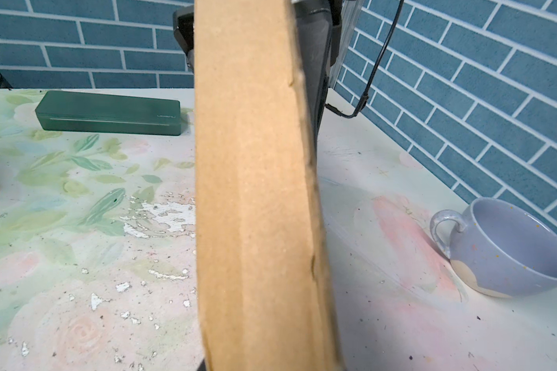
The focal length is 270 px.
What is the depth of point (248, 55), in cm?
9.7
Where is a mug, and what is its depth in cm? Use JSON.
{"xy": [514, 262], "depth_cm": 28.5}
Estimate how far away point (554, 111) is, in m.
0.40
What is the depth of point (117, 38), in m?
0.51
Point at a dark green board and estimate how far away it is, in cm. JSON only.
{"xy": [65, 111], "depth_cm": 39.2}
